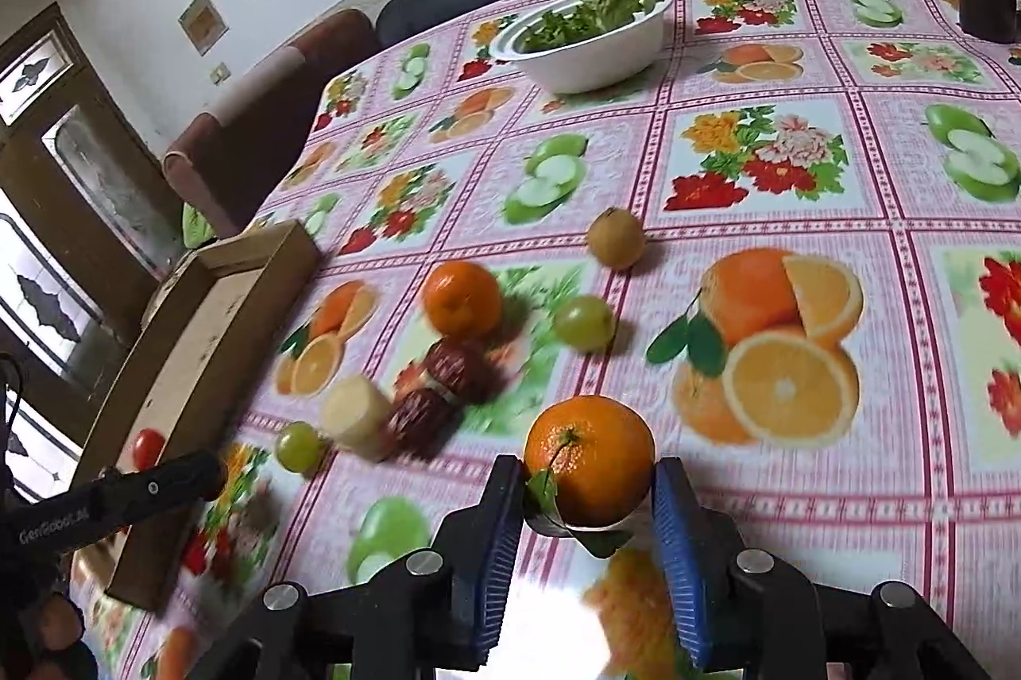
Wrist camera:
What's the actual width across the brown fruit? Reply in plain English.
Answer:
The brown fruit is roughly 3 centimetres across.
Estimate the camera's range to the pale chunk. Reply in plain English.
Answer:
The camera sees the pale chunk at a depth of 18 centimetres.
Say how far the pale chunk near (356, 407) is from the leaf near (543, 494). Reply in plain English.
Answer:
The Euclidean distance from the pale chunk to the leaf measures 11 centimetres.
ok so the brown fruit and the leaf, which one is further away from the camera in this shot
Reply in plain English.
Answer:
Out of the brown fruit and the leaf, the one further from the camera is the brown fruit.
